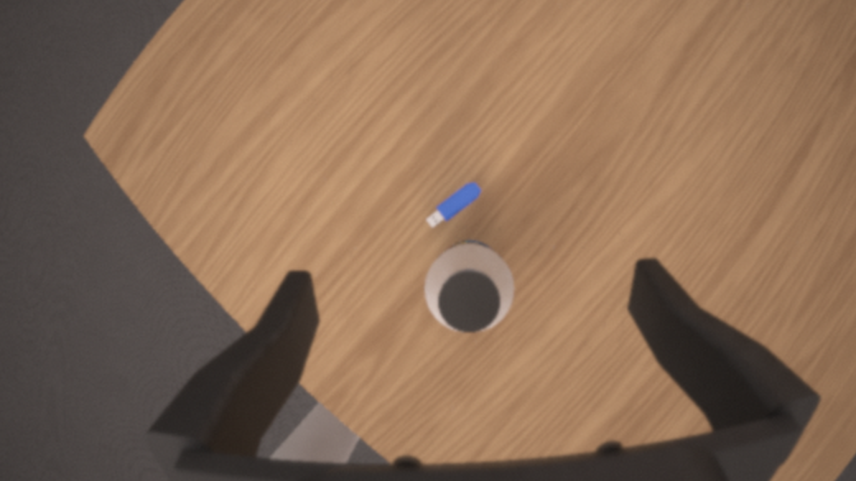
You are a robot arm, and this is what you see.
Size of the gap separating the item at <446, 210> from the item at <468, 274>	0.7 in
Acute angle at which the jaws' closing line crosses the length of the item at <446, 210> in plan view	36°
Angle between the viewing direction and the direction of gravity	5°
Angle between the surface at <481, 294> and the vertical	90°
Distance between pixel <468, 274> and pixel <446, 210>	6.2 in
